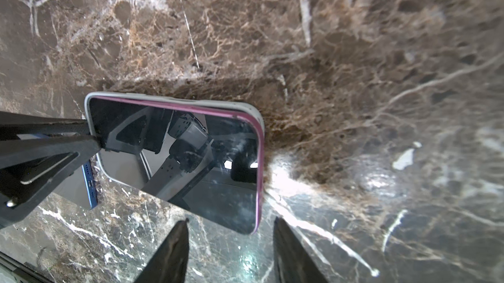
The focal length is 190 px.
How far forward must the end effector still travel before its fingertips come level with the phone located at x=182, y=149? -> Approximately 4.4 cm
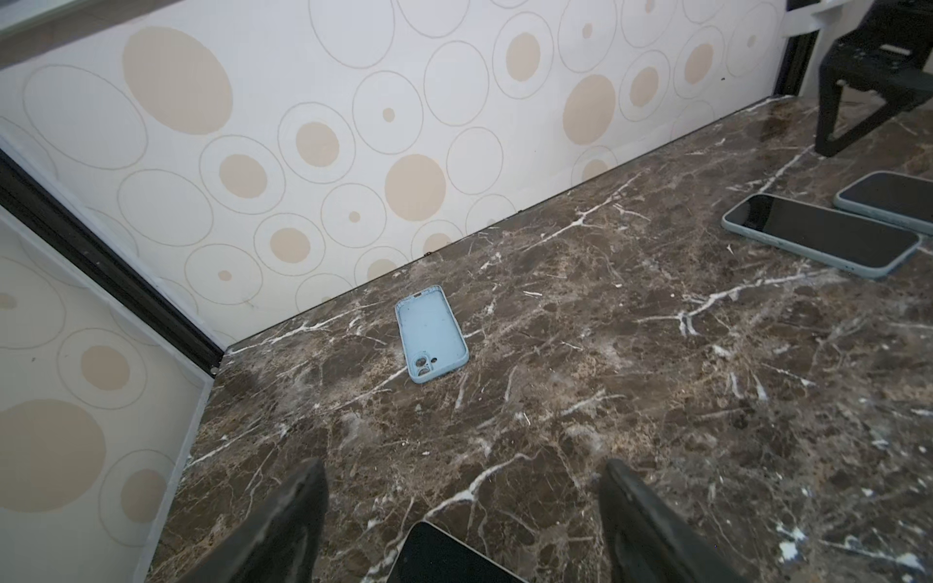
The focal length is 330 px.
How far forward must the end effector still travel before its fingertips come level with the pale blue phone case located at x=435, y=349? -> Approximately 27.4 cm
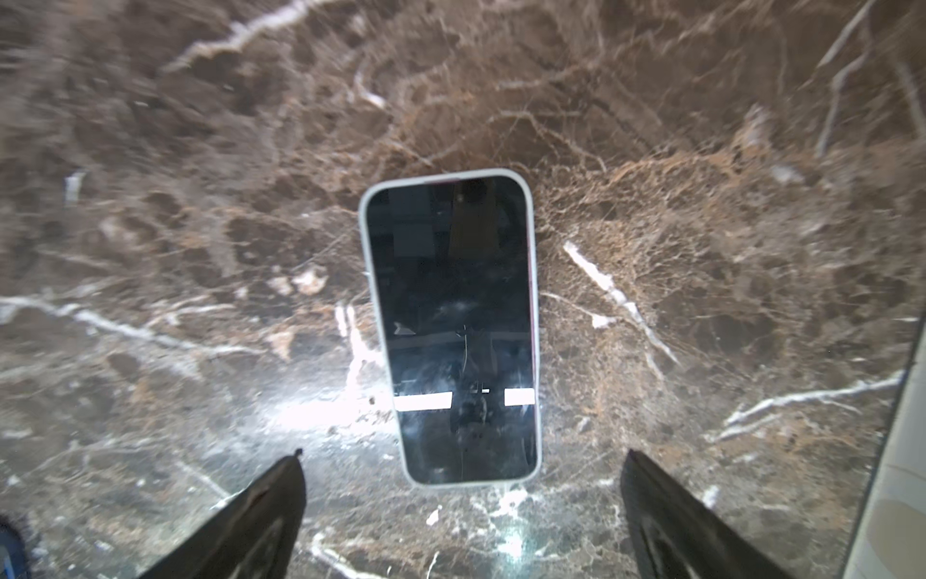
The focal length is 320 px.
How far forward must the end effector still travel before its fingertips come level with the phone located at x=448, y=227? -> Approximately 7.5 cm
